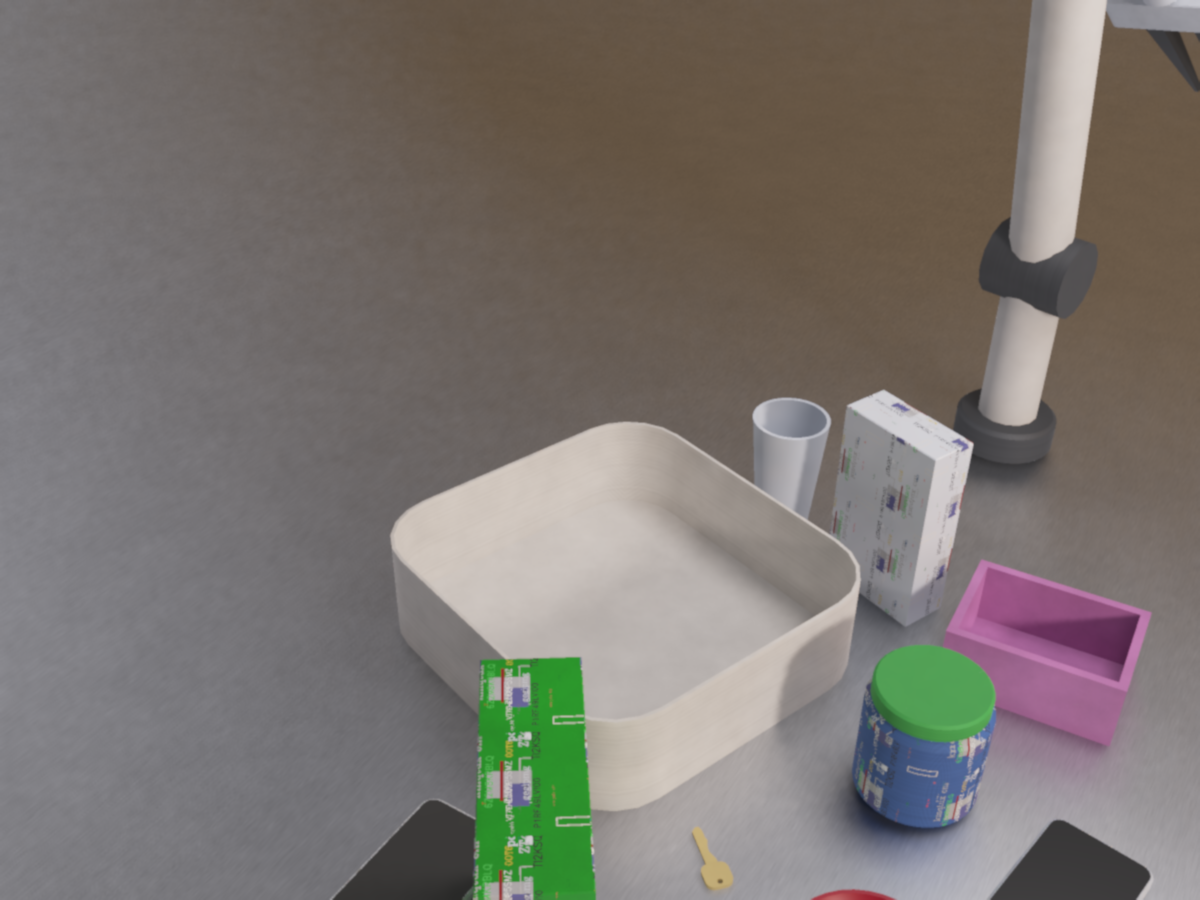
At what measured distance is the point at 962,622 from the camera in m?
1.038

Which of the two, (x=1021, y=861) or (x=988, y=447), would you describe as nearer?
(x=1021, y=861)

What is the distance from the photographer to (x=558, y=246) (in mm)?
1701

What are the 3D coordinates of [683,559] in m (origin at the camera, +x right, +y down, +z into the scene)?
(0.074, 0.096, 1.174)

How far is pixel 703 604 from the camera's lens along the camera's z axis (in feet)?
3.688

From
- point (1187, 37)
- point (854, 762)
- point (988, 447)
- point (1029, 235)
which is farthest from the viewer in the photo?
point (1187, 37)

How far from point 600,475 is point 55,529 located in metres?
0.496

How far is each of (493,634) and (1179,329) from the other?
922 mm

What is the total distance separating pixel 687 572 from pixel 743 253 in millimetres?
647

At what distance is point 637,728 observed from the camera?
2.957 feet

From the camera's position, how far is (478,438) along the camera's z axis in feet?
4.379

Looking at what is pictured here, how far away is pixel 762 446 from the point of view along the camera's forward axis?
3.805 ft

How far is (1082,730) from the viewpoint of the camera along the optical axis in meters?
1.004

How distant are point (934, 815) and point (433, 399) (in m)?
0.695

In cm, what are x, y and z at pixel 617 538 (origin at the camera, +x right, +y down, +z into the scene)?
(1.6, 8.0, 119.8)

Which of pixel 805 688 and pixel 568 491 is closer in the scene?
pixel 805 688

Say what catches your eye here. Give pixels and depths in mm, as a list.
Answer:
- jar (924, 736): 884 mm
- box (899, 502): 1062 mm

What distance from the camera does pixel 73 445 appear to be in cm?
131.8
